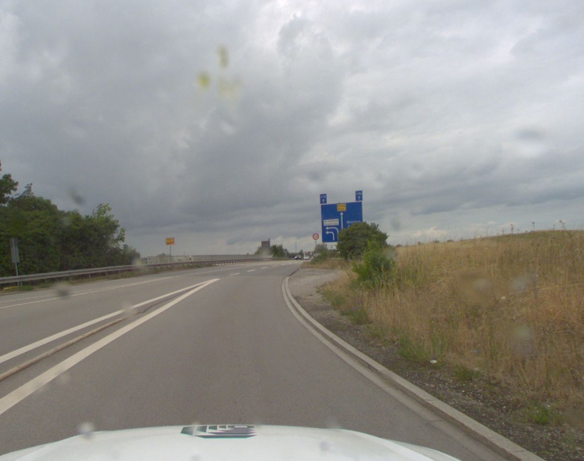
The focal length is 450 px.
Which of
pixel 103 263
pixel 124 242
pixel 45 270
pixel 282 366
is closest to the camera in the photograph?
pixel 282 366

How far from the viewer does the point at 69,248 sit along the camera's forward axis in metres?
31.2

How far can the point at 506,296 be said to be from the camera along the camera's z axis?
8.30m

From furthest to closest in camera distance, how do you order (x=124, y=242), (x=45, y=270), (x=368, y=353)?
(x=124, y=242) > (x=45, y=270) > (x=368, y=353)

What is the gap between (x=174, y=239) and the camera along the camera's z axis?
41047 mm

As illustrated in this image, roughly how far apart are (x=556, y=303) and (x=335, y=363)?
10.1ft

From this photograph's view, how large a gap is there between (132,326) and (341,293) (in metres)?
5.91

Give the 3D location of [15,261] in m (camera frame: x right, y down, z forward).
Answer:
(-18.16, 1.95, 26.51)

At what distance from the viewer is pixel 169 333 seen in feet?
28.8

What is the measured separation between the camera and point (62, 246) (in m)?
30.5

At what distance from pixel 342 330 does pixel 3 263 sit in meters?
25.3

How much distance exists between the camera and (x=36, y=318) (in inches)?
420

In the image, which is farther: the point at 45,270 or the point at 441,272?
the point at 45,270

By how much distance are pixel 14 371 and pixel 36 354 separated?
131 centimetres

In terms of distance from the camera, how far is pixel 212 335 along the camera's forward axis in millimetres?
8602

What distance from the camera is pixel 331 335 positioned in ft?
27.5

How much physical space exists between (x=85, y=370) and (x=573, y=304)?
21.7 feet

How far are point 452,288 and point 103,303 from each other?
11088mm

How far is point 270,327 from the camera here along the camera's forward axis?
9.74 meters

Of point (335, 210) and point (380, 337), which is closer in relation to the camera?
point (380, 337)

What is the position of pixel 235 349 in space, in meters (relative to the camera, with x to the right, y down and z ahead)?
(-0.98, 1.95, 7.25)

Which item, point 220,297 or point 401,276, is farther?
point 220,297

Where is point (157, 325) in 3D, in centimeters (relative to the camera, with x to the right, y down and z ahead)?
(-313, 216, 985)
